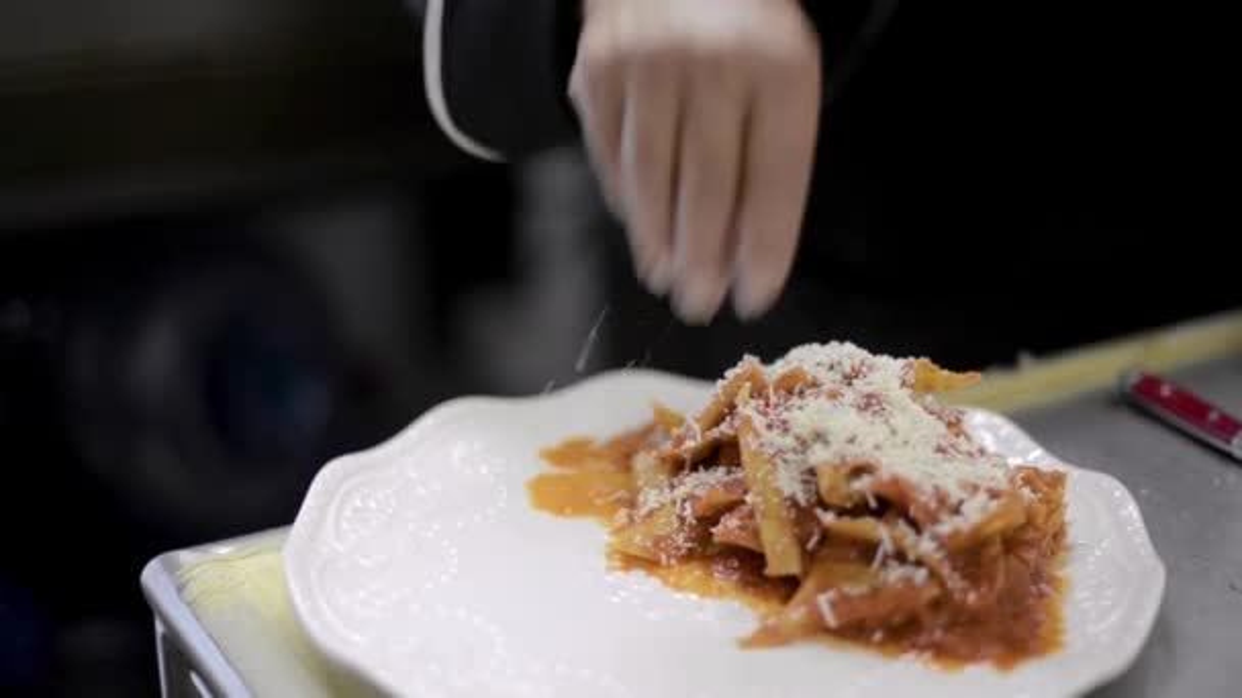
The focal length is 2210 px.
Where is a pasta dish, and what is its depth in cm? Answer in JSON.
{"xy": [832, 507], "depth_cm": 68.2}
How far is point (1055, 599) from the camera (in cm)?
68.9
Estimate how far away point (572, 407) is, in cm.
80.5
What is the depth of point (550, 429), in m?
0.79
